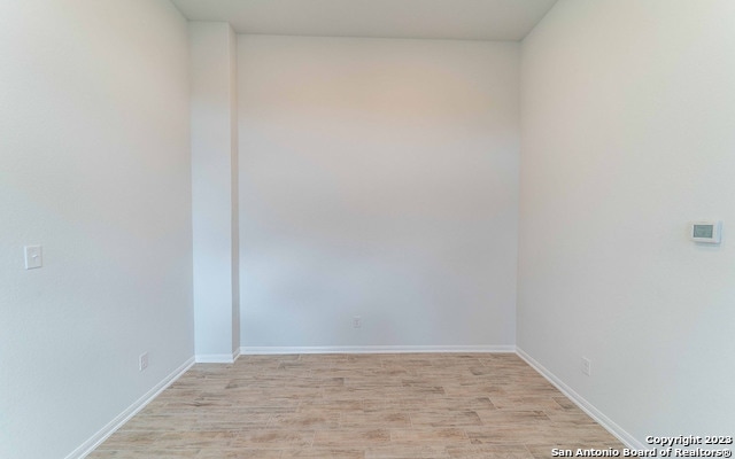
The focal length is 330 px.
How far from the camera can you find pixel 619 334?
2072mm

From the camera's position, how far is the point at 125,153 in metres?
2.27

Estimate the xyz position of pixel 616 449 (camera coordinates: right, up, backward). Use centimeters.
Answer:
(148, -131, -196)

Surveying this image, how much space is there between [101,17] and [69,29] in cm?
31

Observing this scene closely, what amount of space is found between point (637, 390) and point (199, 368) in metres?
3.34

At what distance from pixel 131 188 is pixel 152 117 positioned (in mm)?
627

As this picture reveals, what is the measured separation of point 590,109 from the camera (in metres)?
2.34

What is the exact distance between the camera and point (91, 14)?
1983mm

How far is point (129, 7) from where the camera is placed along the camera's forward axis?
2309mm

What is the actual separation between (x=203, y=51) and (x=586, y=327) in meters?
3.99

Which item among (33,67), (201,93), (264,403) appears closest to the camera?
(33,67)

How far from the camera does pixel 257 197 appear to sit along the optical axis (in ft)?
10.9

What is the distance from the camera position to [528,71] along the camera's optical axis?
10.6ft

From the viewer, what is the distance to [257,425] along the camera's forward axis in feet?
7.23

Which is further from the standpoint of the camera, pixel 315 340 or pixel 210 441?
pixel 315 340

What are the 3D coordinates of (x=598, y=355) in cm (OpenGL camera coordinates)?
(158, -86, -225)

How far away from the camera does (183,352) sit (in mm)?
2975

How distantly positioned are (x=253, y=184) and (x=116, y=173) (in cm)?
126

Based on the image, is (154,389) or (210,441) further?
(154,389)

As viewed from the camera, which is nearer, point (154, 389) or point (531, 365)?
point (154, 389)

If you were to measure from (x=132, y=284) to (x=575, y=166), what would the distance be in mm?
3348

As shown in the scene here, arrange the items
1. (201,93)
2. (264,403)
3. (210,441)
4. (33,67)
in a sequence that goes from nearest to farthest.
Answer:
(33,67) → (210,441) → (264,403) → (201,93)

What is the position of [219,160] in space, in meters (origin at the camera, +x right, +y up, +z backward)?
(-1.40, 0.66, -3.13)
